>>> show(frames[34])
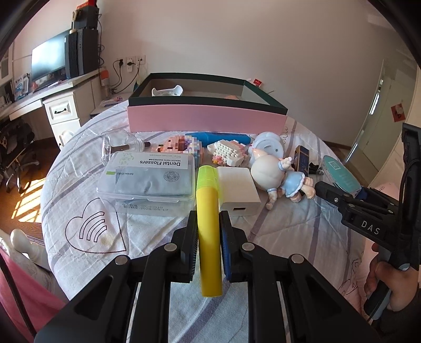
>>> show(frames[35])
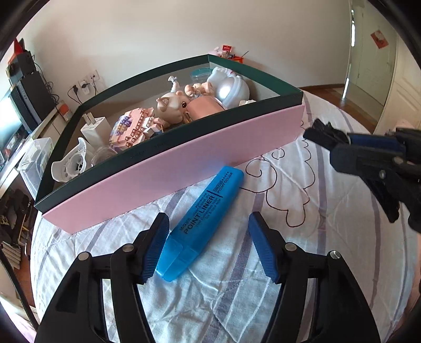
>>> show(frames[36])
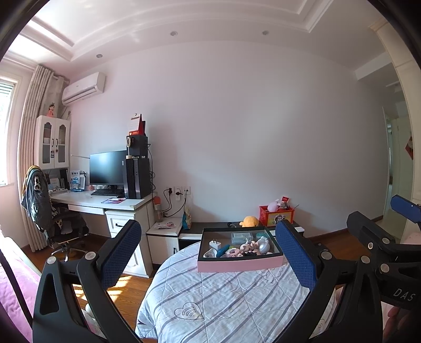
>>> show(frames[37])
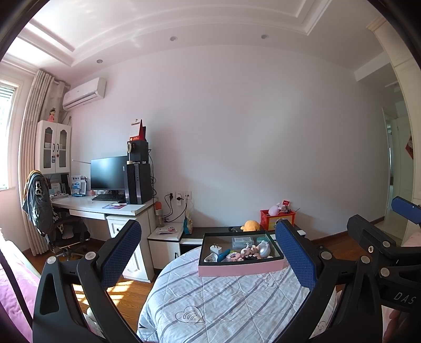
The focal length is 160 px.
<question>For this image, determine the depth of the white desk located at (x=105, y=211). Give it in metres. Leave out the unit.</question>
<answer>1.146</answer>
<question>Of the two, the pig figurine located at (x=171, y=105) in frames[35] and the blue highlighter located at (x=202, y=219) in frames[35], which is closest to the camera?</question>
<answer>blue highlighter</answer>
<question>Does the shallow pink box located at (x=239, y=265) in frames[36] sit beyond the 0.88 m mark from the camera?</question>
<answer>no</answer>
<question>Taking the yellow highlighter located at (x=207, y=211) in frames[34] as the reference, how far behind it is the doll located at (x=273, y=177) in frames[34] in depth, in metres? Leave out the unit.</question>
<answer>0.059</answer>
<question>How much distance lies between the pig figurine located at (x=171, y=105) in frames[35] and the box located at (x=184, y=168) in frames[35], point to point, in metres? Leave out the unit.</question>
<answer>0.086</answer>
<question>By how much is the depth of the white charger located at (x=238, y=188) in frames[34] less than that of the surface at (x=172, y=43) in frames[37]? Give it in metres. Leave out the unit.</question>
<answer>1.344</answer>
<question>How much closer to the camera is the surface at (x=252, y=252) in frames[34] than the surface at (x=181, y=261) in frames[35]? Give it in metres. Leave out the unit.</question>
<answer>0.024</answer>
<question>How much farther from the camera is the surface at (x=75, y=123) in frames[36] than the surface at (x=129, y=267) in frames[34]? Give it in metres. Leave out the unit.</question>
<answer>1.630</answer>
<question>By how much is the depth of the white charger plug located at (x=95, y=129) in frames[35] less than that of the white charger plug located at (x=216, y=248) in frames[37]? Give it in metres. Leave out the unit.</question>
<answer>0.396</answer>
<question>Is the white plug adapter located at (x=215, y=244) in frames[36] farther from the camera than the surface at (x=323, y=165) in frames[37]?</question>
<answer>no</answer>
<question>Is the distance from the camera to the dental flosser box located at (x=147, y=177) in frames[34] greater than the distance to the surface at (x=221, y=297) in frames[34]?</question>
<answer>yes</answer>
